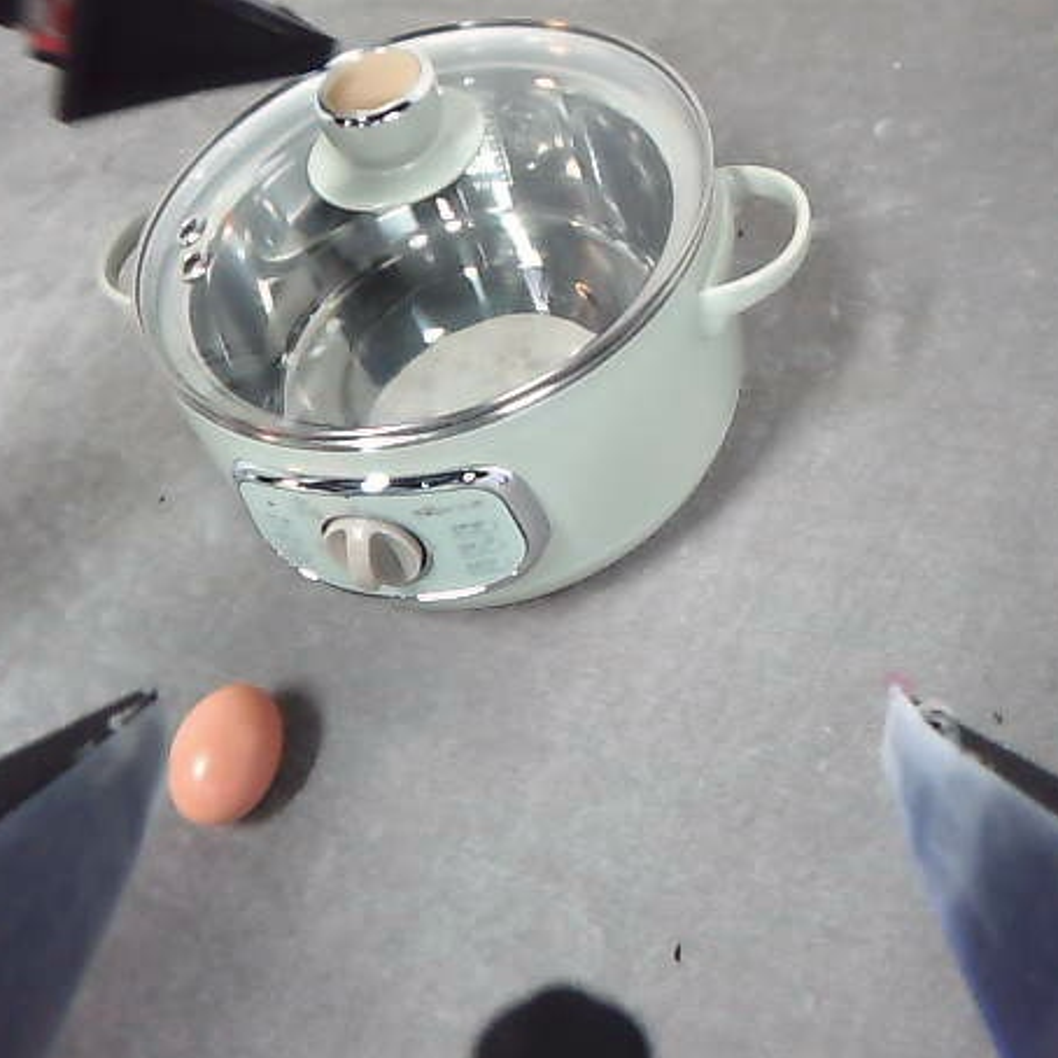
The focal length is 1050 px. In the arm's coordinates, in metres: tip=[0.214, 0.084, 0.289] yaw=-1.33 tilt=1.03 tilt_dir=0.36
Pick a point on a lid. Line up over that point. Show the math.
Lid: at (420, 180)
Where the gripper would land: below the picture
Error right in the picture ≈ -0.067 m
Error up in the picture ≈ 0.271 m
Picture right, in the arm's axes = (cos(yaw), sin(yaw)) = (cos(-1.33), sin(-1.33)) = (0.238, -0.971)
Picture up, in the arm's axes = (-sin(yaw), cos(yaw)) = (0.971, 0.238)
Move = error right × picture right + error up × picture up = -0.067 × (0.238, -0.971) + 0.271 × (0.971, 0.238) = (0.247, 0.130) m
Goal = tip + move = (0.214, 0.084) + (0.247, 0.130) = (0.461, 0.214) m
Length of the move = √(0.247² + 0.130²) = 0.279 m
Lined up before the move (within 0.02 m)? 0.279 ≥ 0.02, so no
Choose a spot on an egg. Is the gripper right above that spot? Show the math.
Egg: at (229, 739)
Where the gripper would land: below the picture
Error right in the picture ≈ -0.174 m
Error up in the picture ≈ 0.124 m
Picture right, in the arm's axes = (cos(yaw), sin(yaw)) = (cos(-1.33), sin(-1.33)) = (0.238, -0.971)
Picture up, in the arm's axes = (-sin(yaw), cos(yaw)) = (0.971, 0.238)
Move = error right × picture right + error up × picture up = -0.174 × (0.238, -0.971) + 0.124 × (0.971, 0.238) = (0.079, 0.198) m
Goal = tip + move = (0.214, 0.084) + (0.079, 0.198) = (0.293, 0.282) m
Length of the move = √(0.079² + 0.198²) = 0.213 m
Lined up (within 0.02 m)? 0.213 ≥ 0.02, so no
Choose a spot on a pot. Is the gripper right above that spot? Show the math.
Pot: at (441, 299)
Where the gripper would land: below the picture
Error right in the picture ≈ -0.101 m
Error up in the picture ≈ 0.360 m
Picture right, in the arm's axes = (cos(yaw), sin(yaw)) = (cos(-1.33), sin(-1.33)) = (0.238, -0.971)
Picture up, in the arm's axes = (-sin(yaw), cos(yaw)) = (0.971, 0.238)
Move = error right × picture right + error up × picture up = -0.101 × (0.238, -0.971) + 0.360 × (0.971, 0.238) = (0.326, 0.184) m
Goal = tip + move = (0.214, 0.084) + (0.326, 0.184) = (0.540, 0.268) m
Length of the move = √(0.326² + 0.184²) = 0.374 m
Lined up (within 0.02 m)? 0.374 ≥ 0.02, so no
